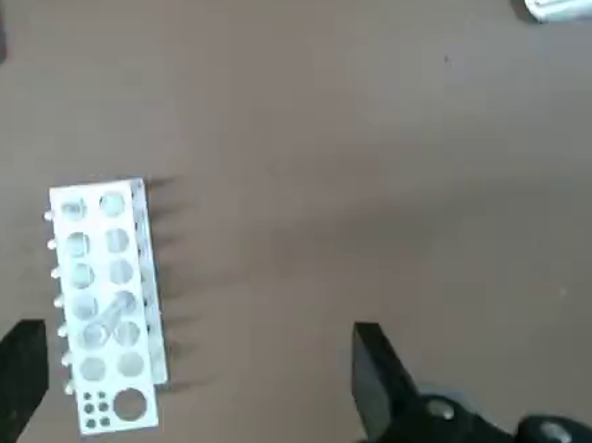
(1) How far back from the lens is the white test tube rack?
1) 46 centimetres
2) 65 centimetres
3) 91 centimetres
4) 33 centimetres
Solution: 1) 46 centimetres
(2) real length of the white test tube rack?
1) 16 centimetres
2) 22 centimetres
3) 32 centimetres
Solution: 2) 22 centimetres
